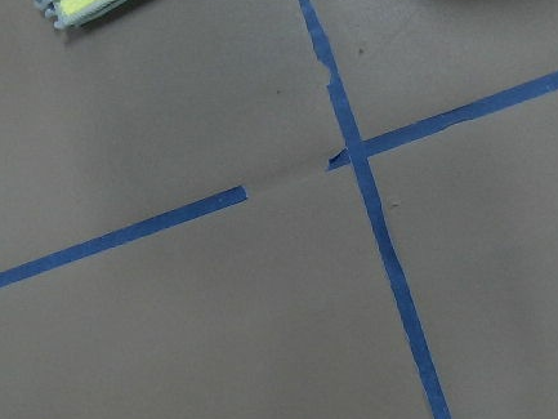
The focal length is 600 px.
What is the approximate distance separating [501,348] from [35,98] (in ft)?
1.109

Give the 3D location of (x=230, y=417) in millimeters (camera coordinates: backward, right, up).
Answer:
(-357, -30, -127)

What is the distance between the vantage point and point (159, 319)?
0.374 m

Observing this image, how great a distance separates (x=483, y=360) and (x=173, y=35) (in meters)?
0.277

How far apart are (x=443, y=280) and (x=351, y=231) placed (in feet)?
0.199

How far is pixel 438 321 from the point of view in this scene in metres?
0.337

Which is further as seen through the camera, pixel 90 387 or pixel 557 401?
pixel 90 387

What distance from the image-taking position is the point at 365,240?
351 millimetres

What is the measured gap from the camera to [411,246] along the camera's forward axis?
0.345 metres

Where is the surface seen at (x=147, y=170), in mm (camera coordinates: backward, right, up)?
(-387, -84, 25)

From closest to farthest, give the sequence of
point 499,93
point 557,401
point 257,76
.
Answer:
point 557,401 → point 499,93 → point 257,76

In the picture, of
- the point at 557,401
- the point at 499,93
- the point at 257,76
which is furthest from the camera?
the point at 257,76

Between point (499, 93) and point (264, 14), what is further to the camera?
point (264, 14)

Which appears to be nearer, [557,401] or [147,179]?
[557,401]

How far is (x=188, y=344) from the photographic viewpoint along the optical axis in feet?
1.207

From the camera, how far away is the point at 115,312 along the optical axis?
0.381 meters

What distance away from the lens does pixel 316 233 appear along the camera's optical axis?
35.8 centimetres

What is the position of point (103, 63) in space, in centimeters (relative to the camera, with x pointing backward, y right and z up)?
(-40.3, -11.6, 9.6)

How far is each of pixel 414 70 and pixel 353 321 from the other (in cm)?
15.3

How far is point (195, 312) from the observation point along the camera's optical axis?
369 mm

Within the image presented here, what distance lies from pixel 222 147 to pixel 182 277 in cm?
8.6

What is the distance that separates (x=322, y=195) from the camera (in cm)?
36.0

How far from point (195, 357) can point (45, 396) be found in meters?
0.107
